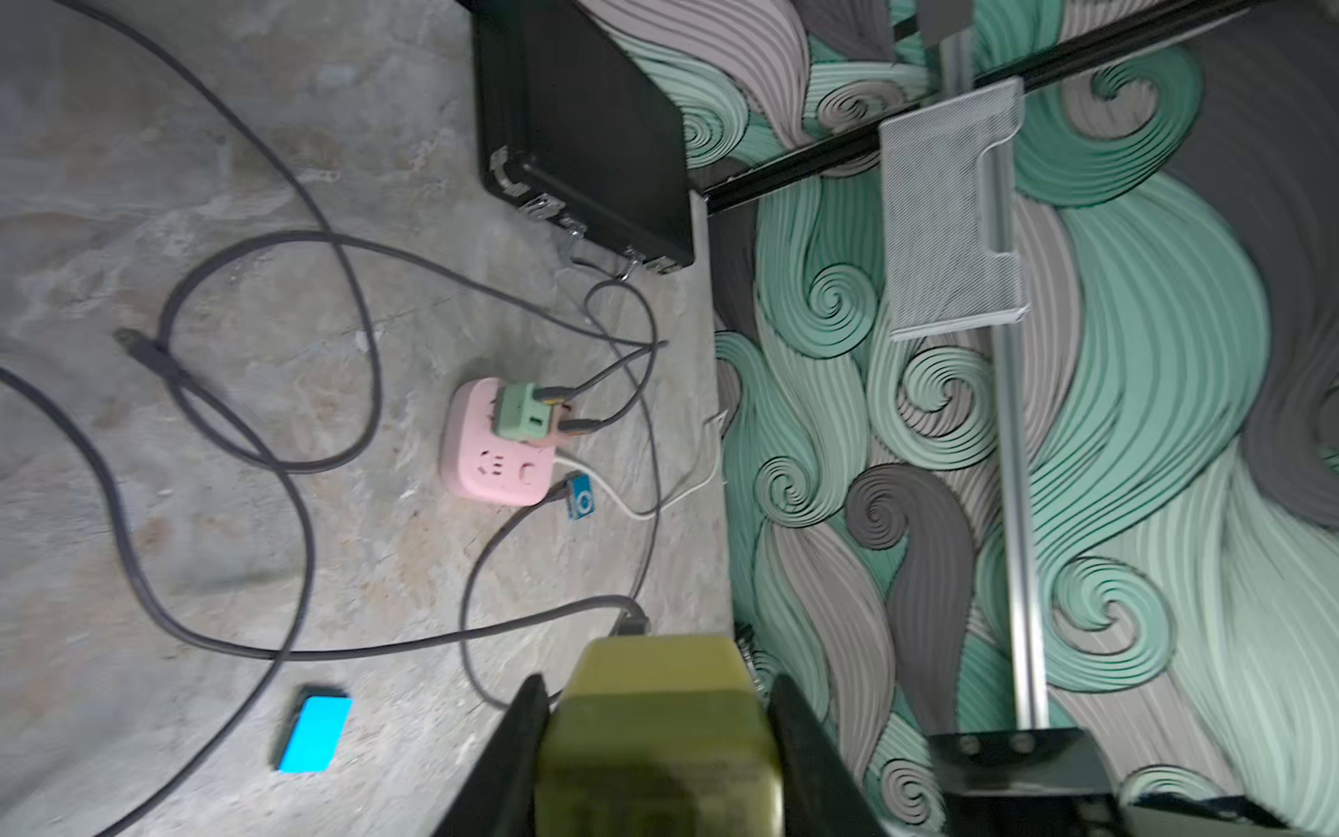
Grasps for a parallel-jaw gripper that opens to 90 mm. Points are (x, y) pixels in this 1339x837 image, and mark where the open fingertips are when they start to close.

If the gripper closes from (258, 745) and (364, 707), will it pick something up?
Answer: Yes

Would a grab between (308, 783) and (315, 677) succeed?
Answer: Yes

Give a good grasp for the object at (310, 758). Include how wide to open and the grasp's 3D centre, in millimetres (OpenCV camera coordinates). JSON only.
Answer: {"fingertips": [[269, 730], [351, 729]], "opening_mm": 49, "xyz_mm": [-224, 182, 302]}

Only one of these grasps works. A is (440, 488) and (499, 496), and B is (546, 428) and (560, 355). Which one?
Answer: B

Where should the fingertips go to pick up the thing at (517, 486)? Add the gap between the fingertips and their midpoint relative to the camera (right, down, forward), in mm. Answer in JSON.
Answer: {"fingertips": [[566, 372], [578, 448]], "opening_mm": 58, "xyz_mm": [-70, -13, 377]}

